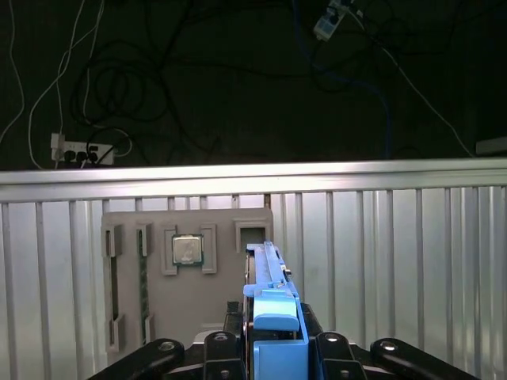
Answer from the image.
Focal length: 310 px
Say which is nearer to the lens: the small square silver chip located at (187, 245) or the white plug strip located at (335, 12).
The small square silver chip is closer.
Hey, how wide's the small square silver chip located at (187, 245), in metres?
Probably around 0.03 metres.
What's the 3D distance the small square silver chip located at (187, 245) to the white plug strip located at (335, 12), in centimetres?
122 centimetres
